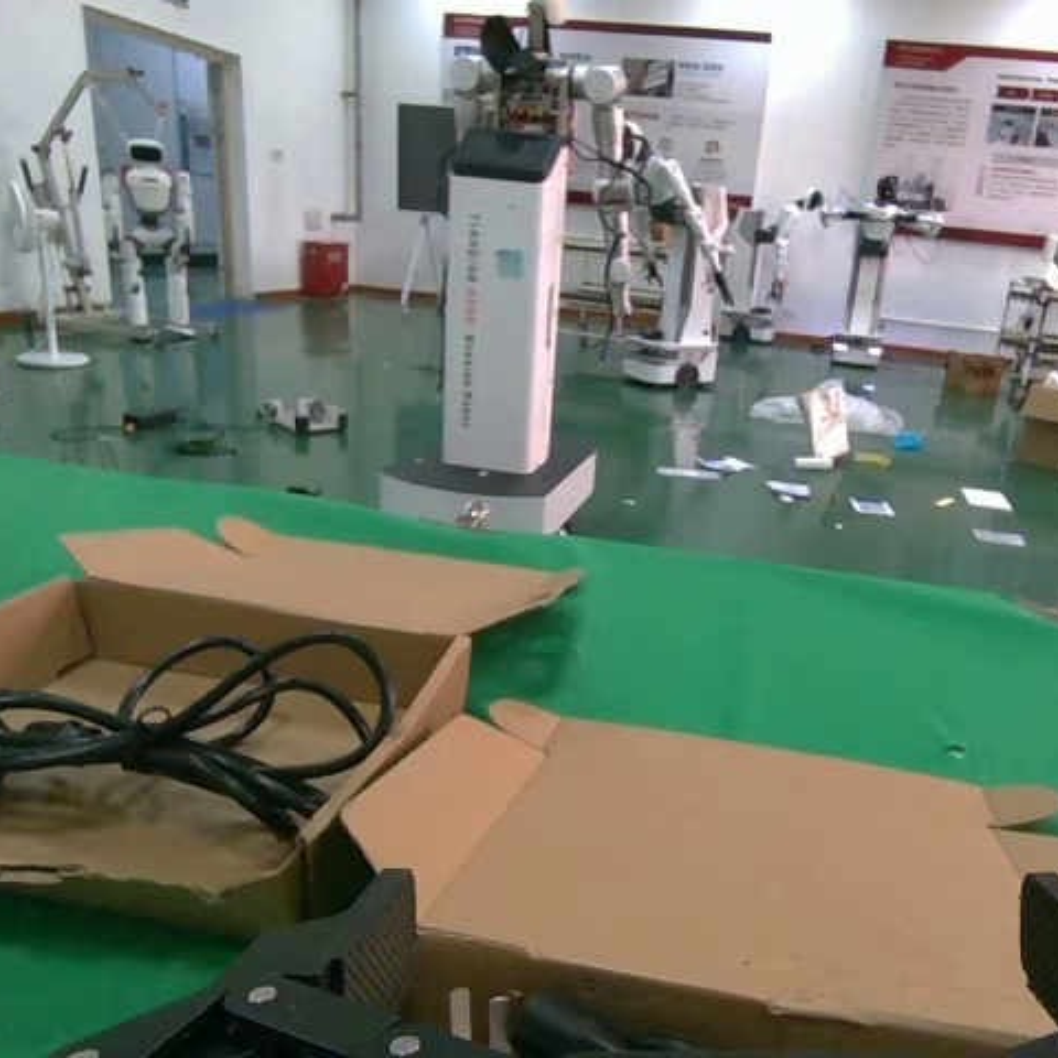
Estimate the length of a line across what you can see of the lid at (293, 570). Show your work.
Physical size ≈ 30.6 cm
Edge pixels: (65, 536), (538, 608)
Apparent size = sqrt((538 - 65)^2 + (608 - 536)^2) = 478 px
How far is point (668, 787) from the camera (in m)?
0.43
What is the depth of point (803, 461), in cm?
421.8
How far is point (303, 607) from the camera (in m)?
0.52
